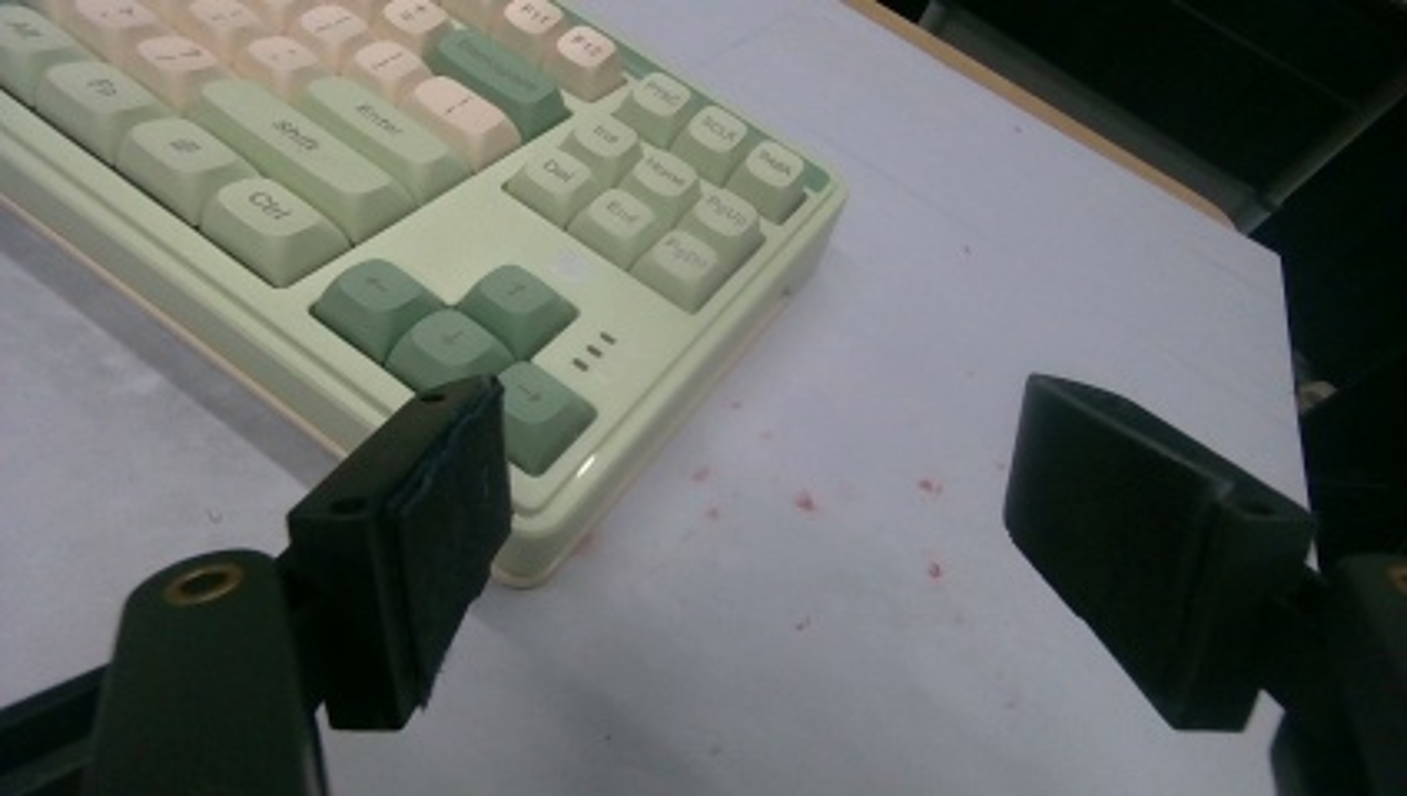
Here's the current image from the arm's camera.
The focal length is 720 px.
Question: How wide do my fingers need to spread to hold the Ctrl key seen at column 260, row 223? A rough figure will do.
Answer: I'd estimate 2cm.

Question: Which has the larger depth value, the keyboard or the Ctrl key seen at column 260, row 223?
Answer: It would be the keyboard.

Question: Compute the norm of the vector from the keyboard seen at column 413, row 194 to the Ctrl key seen at column 260, row 223. A rough figure will do.
Answer: My estimate is 3cm.

